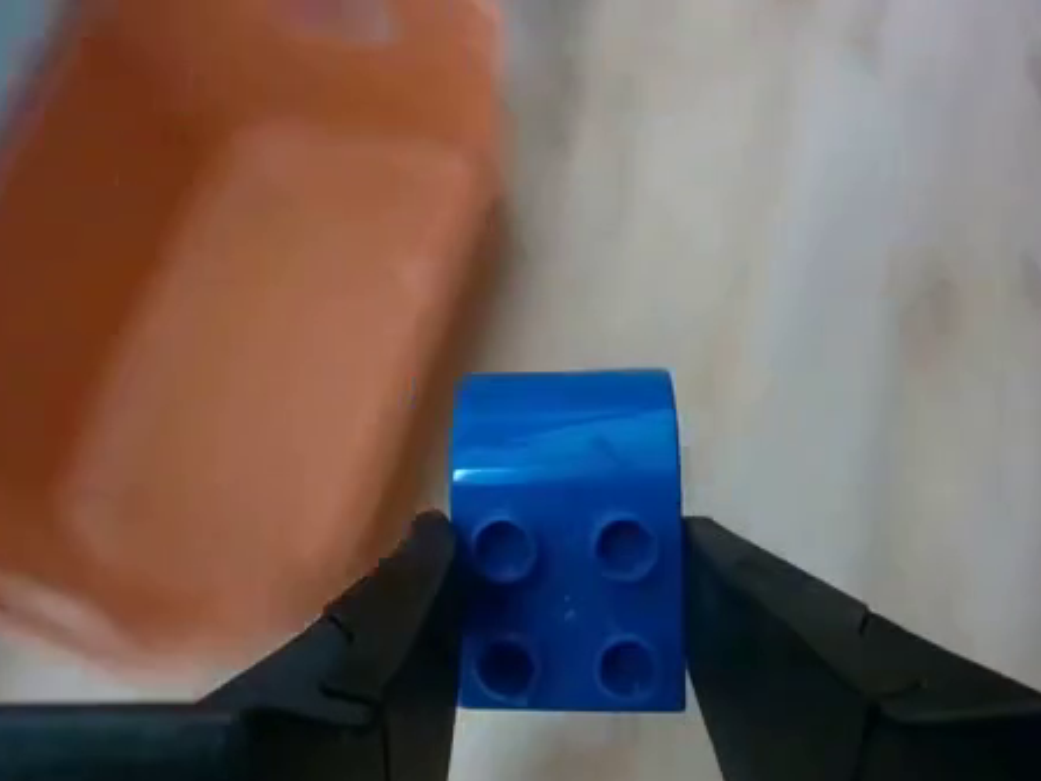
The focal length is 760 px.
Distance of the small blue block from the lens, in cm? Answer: 9.9
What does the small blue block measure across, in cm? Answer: 2.9
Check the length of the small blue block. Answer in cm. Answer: 4.6
